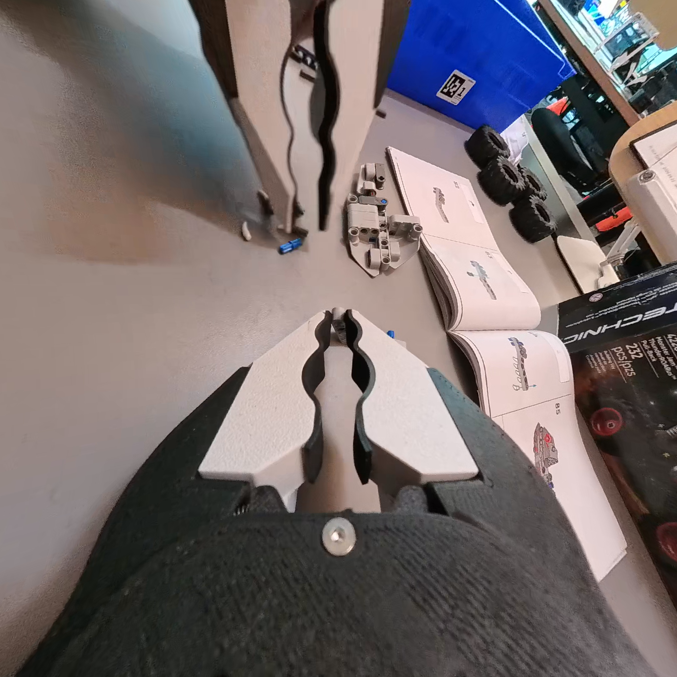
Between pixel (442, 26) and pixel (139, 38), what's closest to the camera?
pixel (139, 38)
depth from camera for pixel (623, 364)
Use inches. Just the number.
9.6
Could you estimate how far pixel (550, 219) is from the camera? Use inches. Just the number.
14.2
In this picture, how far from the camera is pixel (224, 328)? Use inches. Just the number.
5.7
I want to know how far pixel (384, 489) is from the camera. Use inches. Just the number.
3.0
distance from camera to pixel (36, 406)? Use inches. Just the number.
4.1
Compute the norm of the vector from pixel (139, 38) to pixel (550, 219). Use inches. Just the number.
17.2
